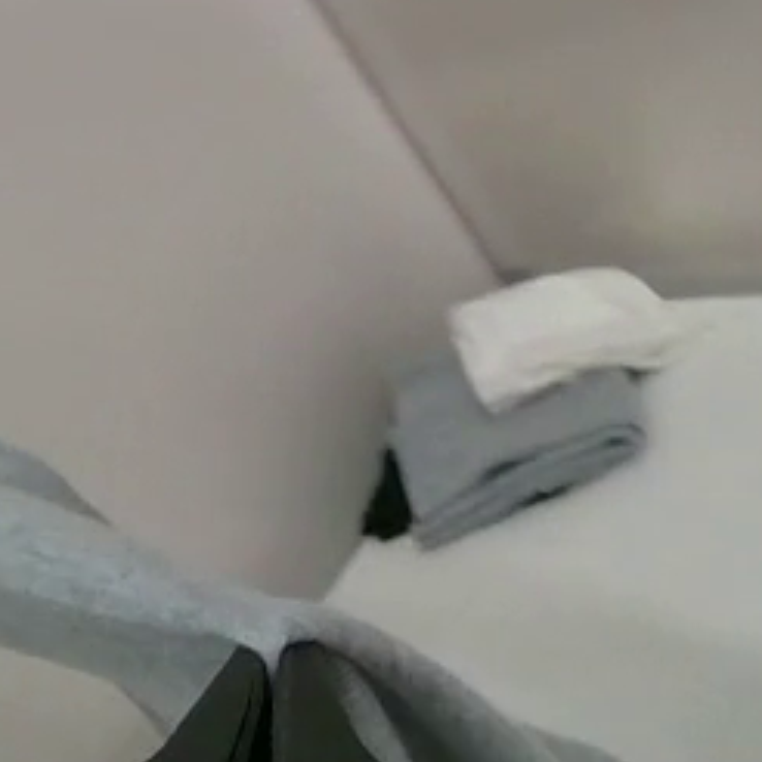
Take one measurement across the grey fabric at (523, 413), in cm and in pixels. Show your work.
Real size ~ 17.8 cm
Edges: (401, 467), (623, 371)
Size in the image = sqrt((623 - 401)**2 + (467 - 371)**2) = 242 px
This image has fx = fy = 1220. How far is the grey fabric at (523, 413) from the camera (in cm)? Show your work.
Distance = focal length * real size / size in the image = 1220 * 17.8 / 242 = 89.7 cm
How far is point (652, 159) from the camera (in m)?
0.885
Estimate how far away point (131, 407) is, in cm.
90.9
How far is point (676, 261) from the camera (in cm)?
96.0
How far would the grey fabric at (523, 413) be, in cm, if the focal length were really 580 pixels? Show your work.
Distance = focal length * real size / size in the image = 580 * 17.8 / 242 = 42.7 cm
